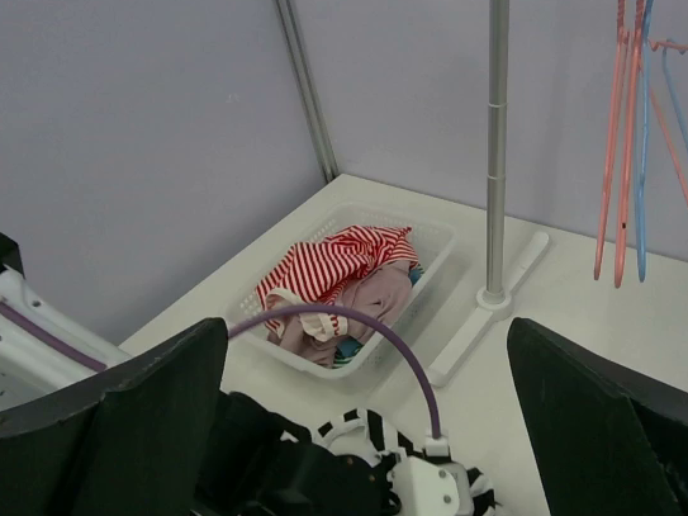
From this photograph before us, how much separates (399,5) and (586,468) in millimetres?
887

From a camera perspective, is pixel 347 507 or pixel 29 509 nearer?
pixel 29 509

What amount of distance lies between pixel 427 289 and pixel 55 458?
0.806 metres

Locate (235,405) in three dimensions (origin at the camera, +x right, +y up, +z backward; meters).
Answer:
(-0.084, -0.114, -0.389)

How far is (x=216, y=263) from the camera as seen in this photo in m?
1.088

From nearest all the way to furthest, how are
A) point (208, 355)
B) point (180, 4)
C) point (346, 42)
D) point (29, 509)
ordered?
point (29, 509)
point (208, 355)
point (180, 4)
point (346, 42)

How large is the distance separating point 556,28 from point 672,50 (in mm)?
155

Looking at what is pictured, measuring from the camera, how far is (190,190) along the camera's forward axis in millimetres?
990

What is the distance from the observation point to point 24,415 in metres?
0.081

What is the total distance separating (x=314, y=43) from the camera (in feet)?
3.382

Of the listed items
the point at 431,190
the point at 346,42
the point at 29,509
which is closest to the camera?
the point at 29,509

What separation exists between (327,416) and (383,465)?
0.269 meters

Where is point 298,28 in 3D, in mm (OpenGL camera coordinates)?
(-94, 474, -1030)

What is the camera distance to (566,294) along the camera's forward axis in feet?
2.542

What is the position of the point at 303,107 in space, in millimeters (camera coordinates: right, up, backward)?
(-91, 343, -1135)

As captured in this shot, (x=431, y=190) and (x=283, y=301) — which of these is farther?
(x=431, y=190)

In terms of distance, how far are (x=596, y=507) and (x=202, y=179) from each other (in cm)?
98.8

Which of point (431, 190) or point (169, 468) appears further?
point (431, 190)

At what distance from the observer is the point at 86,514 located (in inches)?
3.05

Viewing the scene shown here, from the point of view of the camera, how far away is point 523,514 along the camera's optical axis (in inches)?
21.43

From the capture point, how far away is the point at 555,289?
2.592 feet

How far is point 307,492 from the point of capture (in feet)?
1.083

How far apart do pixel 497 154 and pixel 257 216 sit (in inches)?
25.95
